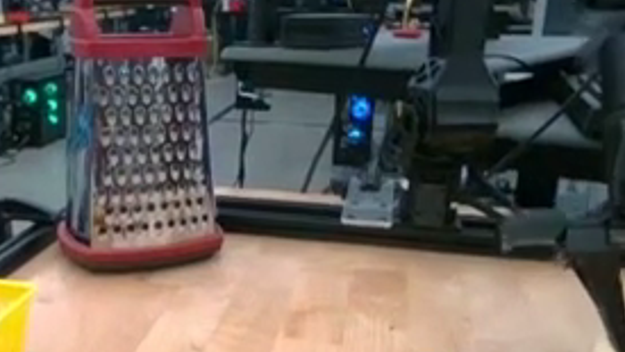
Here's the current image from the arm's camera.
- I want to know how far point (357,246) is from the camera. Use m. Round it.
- approx. 0.74 metres
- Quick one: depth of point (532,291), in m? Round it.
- approx. 0.66 metres
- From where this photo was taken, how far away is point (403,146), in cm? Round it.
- approx. 76 centimetres
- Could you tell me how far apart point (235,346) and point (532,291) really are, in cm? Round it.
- approx. 28 centimetres
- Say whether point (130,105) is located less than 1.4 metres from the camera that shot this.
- yes
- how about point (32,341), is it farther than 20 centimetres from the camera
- yes
